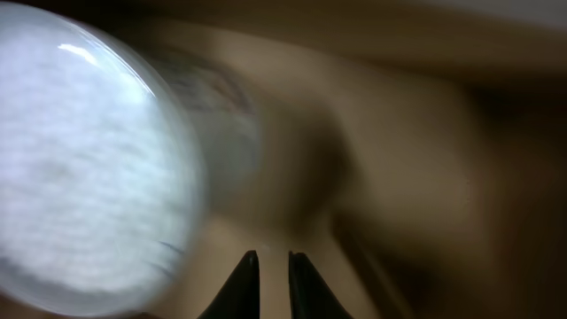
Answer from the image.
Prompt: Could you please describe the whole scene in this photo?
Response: A pale, rounded object with a lighter rim fills the left side, with a greyish shape just behind it. They appear against a dim tan-brown surface with darker brown areas around the edges. Dark, pointed tips stick up from the bottom edge, and a dark, slim shape lies towards the lower right.

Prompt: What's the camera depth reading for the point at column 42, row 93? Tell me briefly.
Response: About 67 millimeters from the camera.

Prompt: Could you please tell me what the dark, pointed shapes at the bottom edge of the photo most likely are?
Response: The tips of the gripper's fingers

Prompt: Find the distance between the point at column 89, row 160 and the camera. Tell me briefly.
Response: 70 millimeters or so.

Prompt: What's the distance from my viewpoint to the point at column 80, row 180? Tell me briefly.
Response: 72 millimeters.

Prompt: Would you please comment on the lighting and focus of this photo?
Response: The photo is dimly lit and most of it is quite blurry.

